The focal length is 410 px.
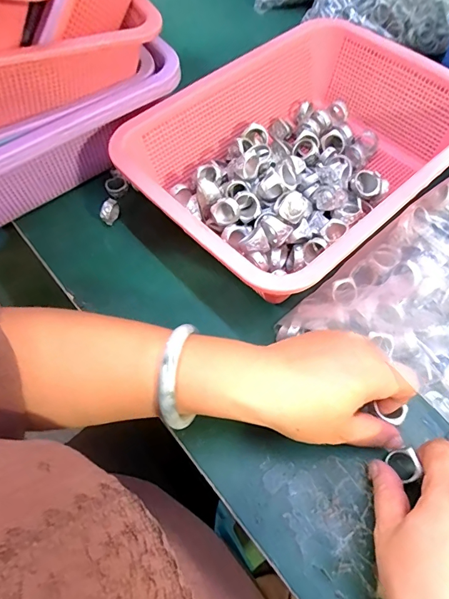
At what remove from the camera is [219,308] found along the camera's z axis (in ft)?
1.185

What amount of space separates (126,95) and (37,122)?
0.078 metres

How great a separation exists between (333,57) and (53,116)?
30.4cm

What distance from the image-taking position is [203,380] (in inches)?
9.66

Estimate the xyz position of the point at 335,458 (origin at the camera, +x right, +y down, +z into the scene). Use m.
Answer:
(0.082, 0.117, 0.295)

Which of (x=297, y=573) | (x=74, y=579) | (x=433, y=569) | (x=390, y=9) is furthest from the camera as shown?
(x=390, y=9)

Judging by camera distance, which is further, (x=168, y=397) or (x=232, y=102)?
(x=232, y=102)

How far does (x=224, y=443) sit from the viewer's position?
0.305m

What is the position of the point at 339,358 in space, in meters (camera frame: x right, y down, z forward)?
(0.070, 0.036, 0.246)

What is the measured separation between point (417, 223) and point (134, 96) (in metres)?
0.275

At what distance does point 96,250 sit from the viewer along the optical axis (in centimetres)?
40.3

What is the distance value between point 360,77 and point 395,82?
41 mm

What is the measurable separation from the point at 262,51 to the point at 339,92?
0.367ft

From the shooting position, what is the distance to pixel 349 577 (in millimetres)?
256

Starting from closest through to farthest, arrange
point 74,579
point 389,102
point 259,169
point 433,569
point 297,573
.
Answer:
point 74,579 < point 433,569 < point 297,573 < point 259,169 < point 389,102

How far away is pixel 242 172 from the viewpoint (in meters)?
0.382

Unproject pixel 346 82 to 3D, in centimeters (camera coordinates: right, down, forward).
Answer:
(13.8, -24.3, 46.7)

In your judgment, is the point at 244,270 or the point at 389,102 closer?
the point at 244,270

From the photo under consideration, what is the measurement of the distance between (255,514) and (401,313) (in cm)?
19.2

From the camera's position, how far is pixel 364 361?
9.62 inches

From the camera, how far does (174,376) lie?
24.7 cm

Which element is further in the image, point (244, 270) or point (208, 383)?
point (244, 270)

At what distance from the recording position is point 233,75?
0.407 metres
